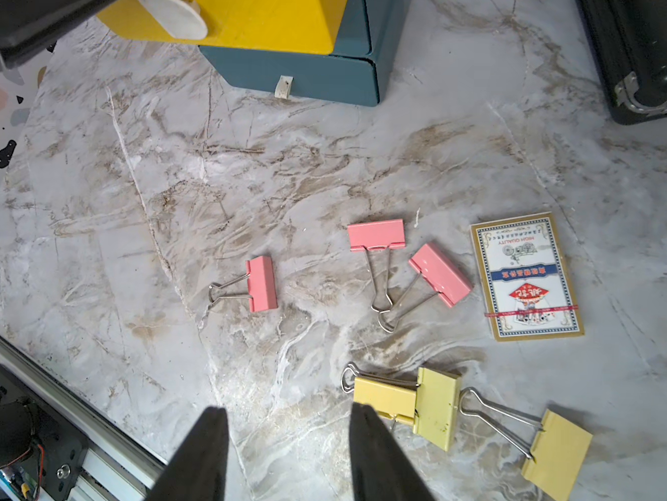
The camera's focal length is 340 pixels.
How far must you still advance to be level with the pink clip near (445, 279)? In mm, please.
178 millimetres or so.
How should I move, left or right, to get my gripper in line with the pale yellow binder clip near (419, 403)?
Going by the photo, right.
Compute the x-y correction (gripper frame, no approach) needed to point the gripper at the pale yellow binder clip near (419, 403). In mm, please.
Go 107 millimetres to the right and 160 millimetres down.
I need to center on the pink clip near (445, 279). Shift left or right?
Right for the pink clip near (445, 279).
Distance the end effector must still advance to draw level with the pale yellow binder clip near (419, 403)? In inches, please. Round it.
5 inches or so.
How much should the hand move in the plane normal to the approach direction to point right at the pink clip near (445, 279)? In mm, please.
The alignment correction needed for the pink clip near (445, 279) in the gripper frame is 130 millimetres to the right and 75 millimetres down.
